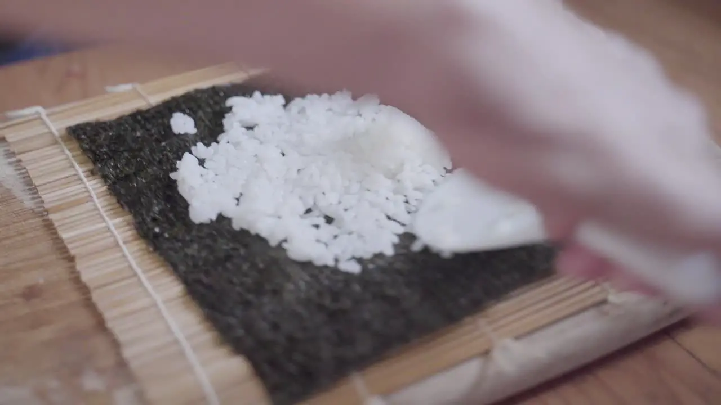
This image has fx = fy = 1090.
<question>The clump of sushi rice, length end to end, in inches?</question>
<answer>5.5 inches.</answer>
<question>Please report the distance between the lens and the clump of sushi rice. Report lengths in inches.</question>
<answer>22.1 inches.</answer>
